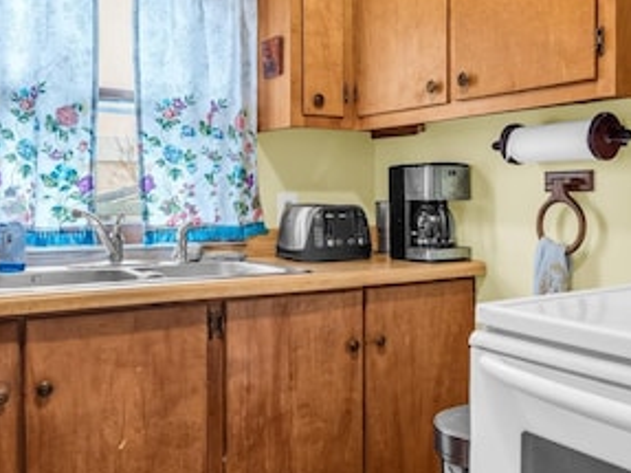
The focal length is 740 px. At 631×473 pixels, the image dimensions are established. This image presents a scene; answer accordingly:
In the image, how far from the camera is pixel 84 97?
2.30 metres

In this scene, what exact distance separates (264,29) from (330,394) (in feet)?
4.15

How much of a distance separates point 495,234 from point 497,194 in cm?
12

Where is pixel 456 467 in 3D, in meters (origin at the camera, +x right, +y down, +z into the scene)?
(0.32, 0.52, 1.67)

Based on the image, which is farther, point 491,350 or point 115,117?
point 115,117

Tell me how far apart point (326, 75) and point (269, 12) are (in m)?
0.32

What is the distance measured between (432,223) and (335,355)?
571 mm

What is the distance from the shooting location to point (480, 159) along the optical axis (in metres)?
2.31

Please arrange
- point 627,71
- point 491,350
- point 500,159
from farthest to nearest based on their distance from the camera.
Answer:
point 500,159
point 627,71
point 491,350

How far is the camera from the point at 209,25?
2.49 metres

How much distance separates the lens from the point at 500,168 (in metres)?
2.23

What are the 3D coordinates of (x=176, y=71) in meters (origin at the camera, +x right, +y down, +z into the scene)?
(-0.44, -0.54, 2.44)

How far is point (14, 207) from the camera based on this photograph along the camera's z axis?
221 centimetres

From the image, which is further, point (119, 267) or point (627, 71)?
point (119, 267)

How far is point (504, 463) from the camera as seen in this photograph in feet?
3.80

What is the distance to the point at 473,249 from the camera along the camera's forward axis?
2.34m

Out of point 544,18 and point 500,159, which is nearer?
point 544,18

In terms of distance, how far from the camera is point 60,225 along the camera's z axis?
2.30 meters

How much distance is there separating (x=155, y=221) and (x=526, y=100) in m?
1.25

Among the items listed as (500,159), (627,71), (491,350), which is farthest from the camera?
(500,159)

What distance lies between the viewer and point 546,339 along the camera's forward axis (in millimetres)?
1086

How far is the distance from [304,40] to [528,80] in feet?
2.86

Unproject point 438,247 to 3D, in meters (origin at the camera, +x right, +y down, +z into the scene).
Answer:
(0.40, 0.03, 2.32)
